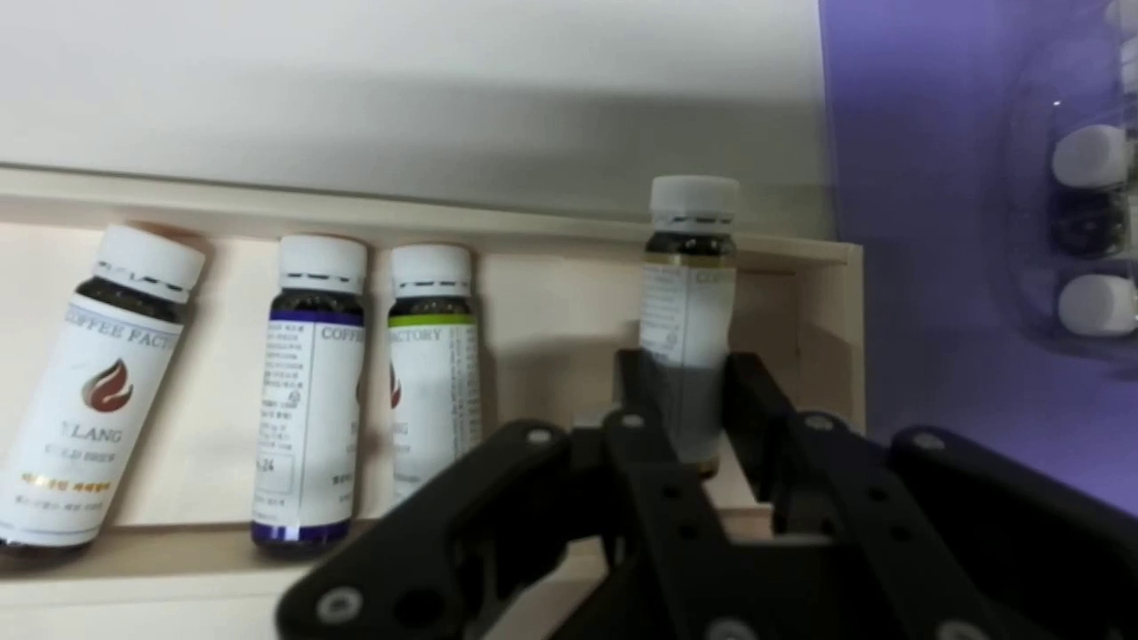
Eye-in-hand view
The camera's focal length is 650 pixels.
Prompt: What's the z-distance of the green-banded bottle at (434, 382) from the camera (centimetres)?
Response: 17.2 cm

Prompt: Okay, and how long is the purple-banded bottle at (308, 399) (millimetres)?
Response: 80 mm

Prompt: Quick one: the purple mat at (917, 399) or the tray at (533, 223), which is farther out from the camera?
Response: the purple mat

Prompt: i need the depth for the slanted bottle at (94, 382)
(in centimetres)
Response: 15.5 cm

